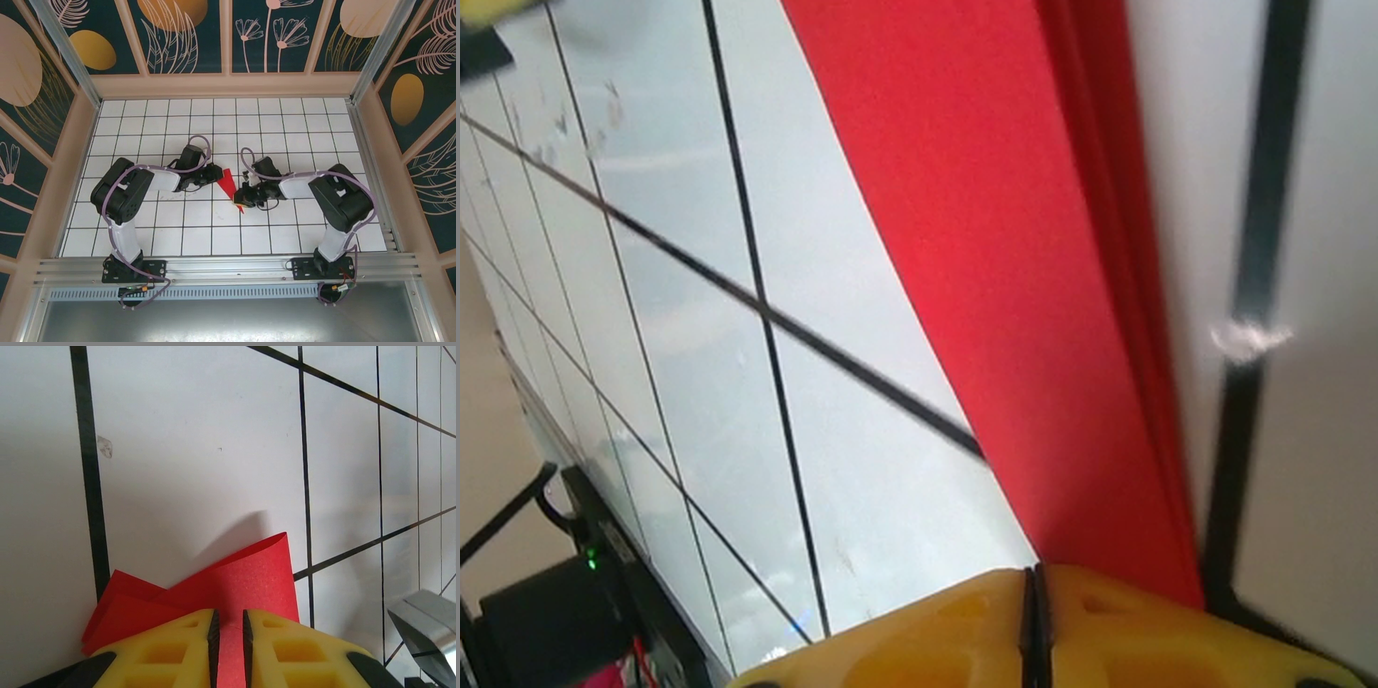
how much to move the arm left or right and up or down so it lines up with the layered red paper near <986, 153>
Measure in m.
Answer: left 0.006, then up 0.055
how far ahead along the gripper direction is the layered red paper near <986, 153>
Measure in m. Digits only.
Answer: 0.006
